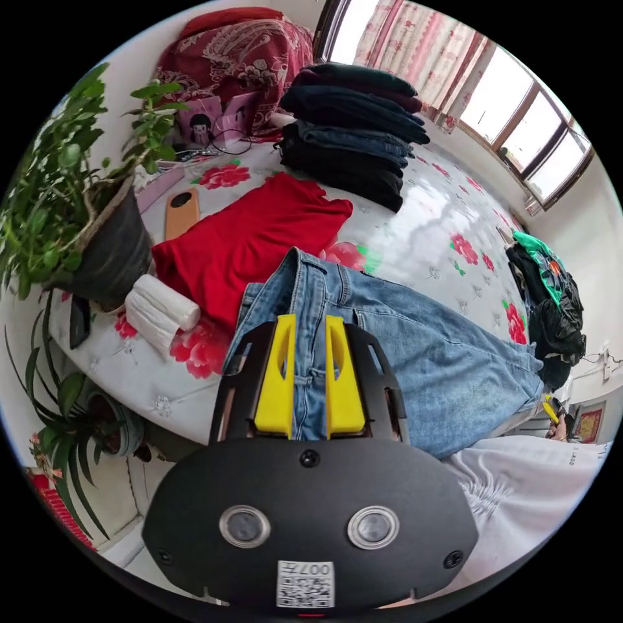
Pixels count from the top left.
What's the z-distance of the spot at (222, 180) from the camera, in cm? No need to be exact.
Around 37 centimetres.
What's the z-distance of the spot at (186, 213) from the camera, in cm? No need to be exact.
Around 31 centimetres.
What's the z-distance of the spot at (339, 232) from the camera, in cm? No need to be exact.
Around 36 centimetres.
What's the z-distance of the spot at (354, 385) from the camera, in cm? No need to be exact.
Around 8 centimetres.
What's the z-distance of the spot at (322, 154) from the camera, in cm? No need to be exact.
Around 35 centimetres.
